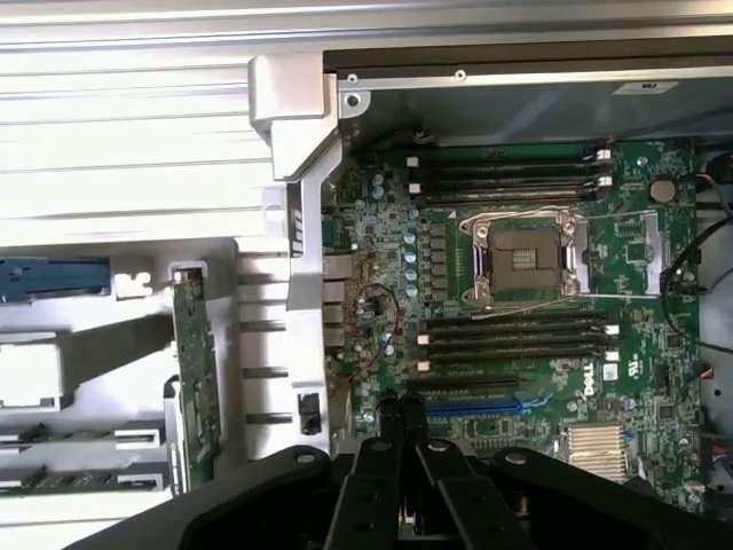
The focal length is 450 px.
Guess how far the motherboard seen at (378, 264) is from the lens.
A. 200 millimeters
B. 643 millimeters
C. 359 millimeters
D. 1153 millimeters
C.
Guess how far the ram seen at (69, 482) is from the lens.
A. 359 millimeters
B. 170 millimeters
A.
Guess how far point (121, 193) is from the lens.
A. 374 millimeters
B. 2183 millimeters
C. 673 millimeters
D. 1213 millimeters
A.
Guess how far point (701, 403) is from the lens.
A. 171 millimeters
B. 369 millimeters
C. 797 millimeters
B.
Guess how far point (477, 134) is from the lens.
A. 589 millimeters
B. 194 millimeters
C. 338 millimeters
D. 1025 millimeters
C.
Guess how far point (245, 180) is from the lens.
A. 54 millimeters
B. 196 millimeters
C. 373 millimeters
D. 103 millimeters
C.
